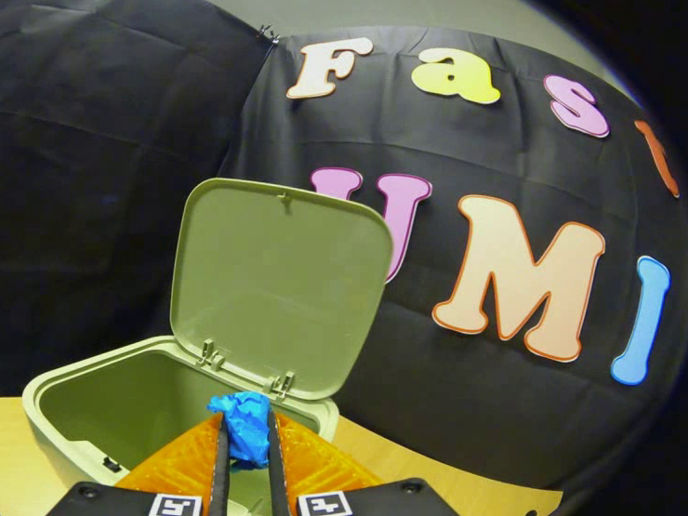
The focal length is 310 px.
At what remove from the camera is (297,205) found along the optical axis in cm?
23.4

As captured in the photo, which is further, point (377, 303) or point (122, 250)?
point (122, 250)

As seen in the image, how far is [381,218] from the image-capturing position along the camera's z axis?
0.753 feet

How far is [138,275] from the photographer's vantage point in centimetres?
74.6

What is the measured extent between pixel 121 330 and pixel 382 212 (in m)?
0.877

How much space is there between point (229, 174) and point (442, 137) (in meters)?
0.738

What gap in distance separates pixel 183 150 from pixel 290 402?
0.916 m

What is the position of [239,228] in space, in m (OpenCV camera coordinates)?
(-0.089, -0.030, 0.241)

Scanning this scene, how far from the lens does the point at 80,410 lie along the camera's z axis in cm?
14.2

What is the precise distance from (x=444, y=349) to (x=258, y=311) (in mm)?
489

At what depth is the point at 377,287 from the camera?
23.8 centimetres

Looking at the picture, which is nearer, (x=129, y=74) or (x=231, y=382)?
(x=231, y=382)

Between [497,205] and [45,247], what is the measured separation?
1088 millimetres

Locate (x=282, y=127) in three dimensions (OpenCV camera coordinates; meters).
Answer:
(-0.178, -0.510, 0.908)

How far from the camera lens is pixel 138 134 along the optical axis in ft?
2.067

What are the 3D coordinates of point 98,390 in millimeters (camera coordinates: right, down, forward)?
(-208, 135, 166)

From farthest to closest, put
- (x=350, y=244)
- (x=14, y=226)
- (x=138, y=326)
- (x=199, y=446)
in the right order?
(x=138, y=326) → (x=14, y=226) → (x=350, y=244) → (x=199, y=446)

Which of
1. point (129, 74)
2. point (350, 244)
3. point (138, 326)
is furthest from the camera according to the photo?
point (138, 326)

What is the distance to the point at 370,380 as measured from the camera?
668 mm

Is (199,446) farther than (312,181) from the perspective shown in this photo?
No

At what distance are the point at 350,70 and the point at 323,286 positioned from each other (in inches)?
36.83

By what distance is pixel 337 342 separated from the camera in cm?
24.7

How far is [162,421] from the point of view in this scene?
26.1cm
